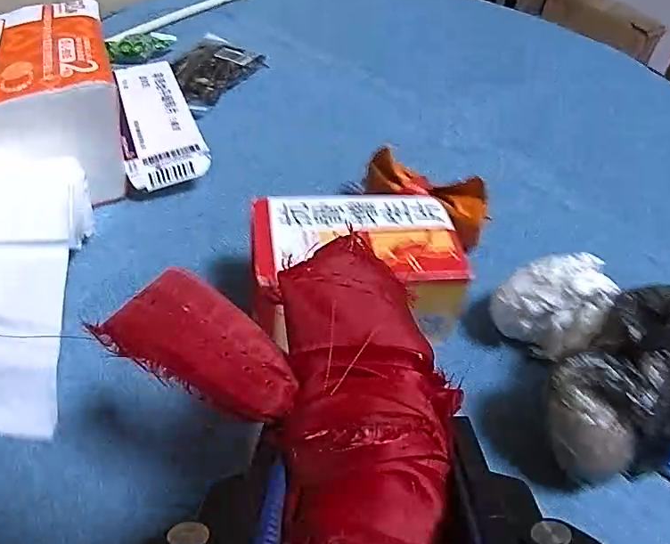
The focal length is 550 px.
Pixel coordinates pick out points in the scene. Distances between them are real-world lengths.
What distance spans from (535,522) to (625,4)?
2.606 meters

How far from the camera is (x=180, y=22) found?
43.7 cm

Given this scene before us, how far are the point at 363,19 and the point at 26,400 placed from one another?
45.4 cm

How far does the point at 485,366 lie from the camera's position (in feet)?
0.757

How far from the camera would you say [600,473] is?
0.583ft

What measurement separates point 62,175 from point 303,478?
7.17 inches

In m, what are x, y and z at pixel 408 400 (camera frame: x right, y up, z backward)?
(0.014, -0.025, -0.105)

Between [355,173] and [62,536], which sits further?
[355,173]

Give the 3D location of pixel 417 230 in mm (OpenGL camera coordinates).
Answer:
(32, 17, -213)

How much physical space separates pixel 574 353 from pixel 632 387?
1.04 inches

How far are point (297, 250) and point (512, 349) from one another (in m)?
0.112

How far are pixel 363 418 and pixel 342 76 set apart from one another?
1.136ft

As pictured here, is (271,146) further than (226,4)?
No

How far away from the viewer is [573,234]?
1.016 ft

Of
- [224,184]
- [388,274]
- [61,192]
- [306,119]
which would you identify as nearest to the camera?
[388,274]

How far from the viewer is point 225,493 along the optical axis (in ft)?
0.295

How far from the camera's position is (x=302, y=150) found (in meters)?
0.320

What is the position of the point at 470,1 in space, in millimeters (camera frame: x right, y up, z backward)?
(167, 342, -614)

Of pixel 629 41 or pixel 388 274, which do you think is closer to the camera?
pixel 388 274

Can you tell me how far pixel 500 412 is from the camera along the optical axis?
0.215 metres

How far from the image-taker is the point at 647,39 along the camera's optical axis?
1710 millimetres

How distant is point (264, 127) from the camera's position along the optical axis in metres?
0.332

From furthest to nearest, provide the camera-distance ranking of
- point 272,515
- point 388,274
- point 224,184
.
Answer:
point 224,184, point 388,274, point 272,515
